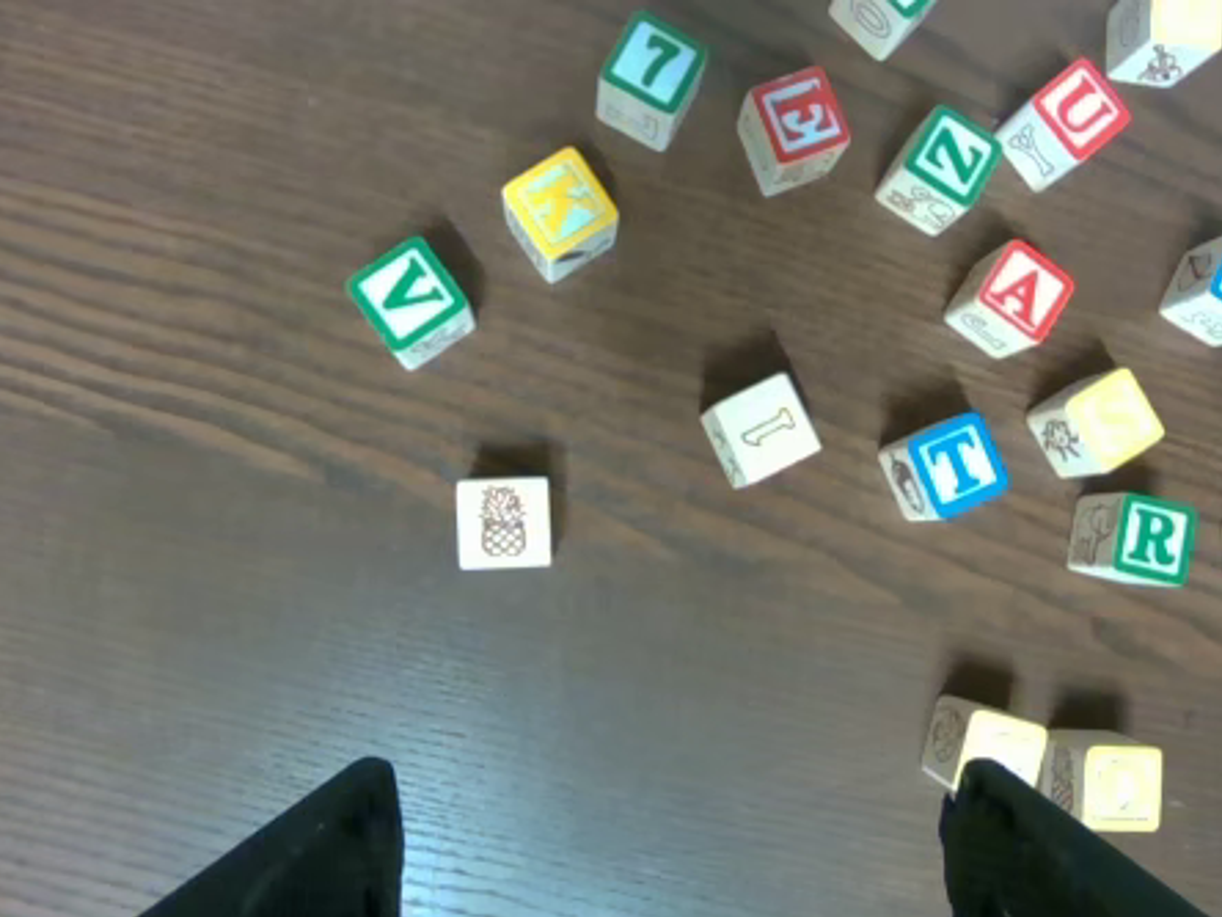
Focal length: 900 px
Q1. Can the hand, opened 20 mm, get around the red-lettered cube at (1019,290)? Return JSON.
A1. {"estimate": false}

